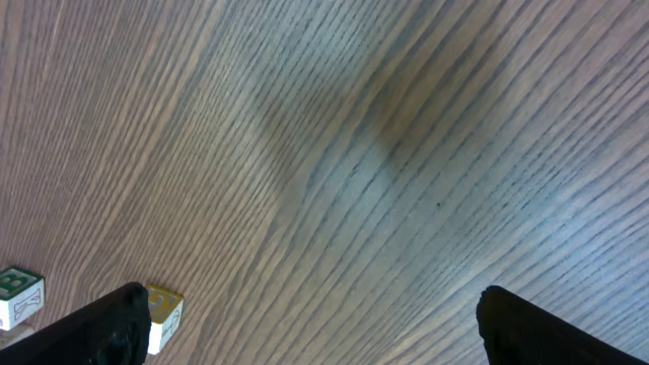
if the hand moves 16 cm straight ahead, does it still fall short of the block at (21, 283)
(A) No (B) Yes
(A) No
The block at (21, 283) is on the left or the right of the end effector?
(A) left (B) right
(A) left
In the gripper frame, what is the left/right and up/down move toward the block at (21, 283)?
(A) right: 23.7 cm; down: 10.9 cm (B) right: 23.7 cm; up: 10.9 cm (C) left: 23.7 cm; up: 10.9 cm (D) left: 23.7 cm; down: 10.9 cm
(D) left: 23.7 cm; down: 10.9 cm
